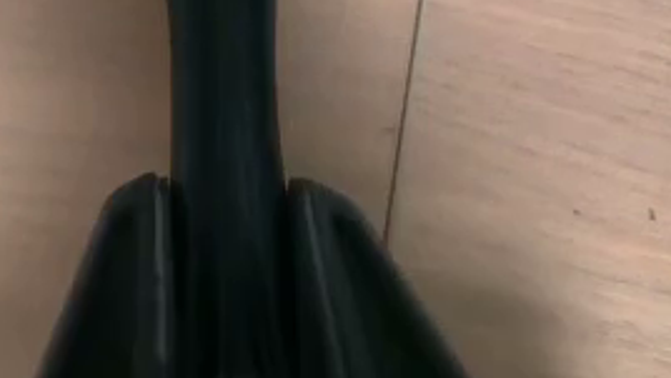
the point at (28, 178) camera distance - 13.2 centimetres
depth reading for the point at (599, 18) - 16.8 centimetres
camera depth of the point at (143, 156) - 13.8 centimetres
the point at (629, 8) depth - 17.0 centimetres
